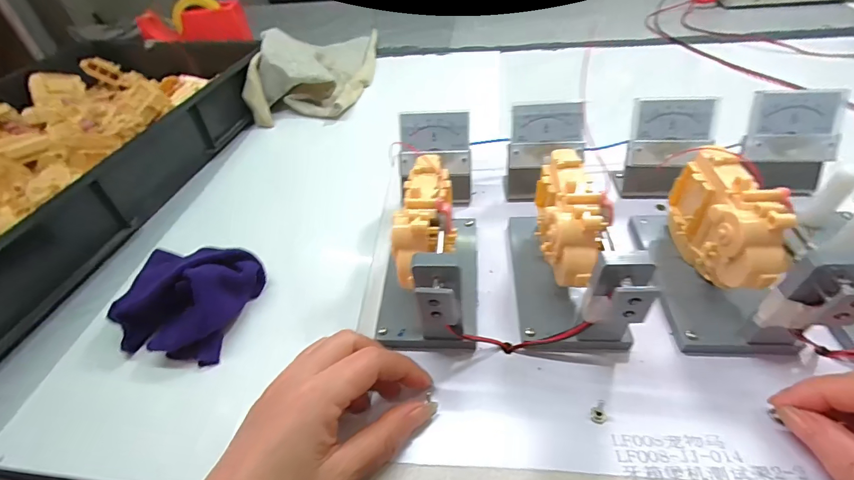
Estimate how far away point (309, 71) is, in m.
0.687
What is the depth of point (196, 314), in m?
0.354
